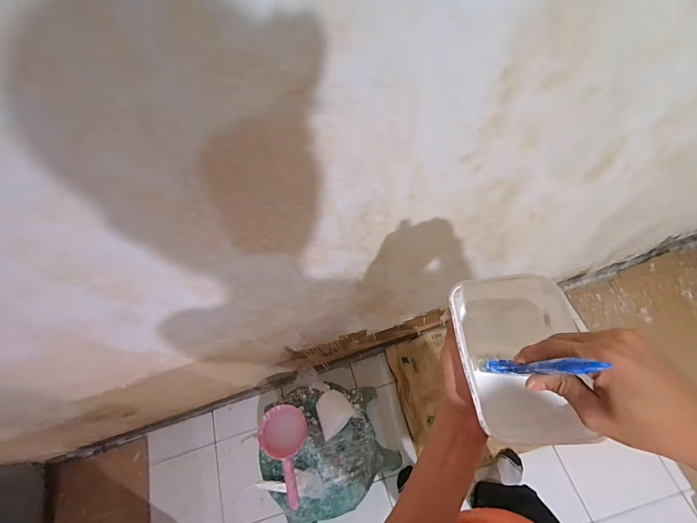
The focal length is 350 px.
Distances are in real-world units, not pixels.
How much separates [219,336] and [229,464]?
78.1 centimetres

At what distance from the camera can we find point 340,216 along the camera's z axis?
0.586 m

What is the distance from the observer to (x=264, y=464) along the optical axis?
109.1 cm

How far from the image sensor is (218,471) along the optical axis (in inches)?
53.01

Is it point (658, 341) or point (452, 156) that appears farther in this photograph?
point (658, 341)

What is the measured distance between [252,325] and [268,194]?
1.678ft

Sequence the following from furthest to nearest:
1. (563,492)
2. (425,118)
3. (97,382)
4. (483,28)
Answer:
(563,492) > (97,382) > (425,118) > (483,28)

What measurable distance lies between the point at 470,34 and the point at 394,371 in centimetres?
122.6

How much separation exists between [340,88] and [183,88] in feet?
0.518

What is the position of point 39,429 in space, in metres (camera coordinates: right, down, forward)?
(-0.882, 0.479, 0.999)

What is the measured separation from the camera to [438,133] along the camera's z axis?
18.72 inches

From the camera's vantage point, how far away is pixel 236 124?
381 millimetres

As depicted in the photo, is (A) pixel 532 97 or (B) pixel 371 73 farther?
(A) pixel 532 97

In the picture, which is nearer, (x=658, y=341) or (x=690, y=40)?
(x=690, y=40)

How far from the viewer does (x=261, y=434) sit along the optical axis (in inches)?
40.38

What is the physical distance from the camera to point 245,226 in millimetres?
530

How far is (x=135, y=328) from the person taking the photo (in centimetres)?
71.6

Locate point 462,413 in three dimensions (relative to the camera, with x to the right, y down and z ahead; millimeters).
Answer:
(122, 163, 375)

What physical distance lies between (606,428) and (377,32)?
0.389 meters

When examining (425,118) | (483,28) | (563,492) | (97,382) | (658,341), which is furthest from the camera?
(658,341)

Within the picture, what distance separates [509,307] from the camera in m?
0.423

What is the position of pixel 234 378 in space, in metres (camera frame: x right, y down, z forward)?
(-0.416, 0.428, 1.280)

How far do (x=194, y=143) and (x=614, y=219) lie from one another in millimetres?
1098
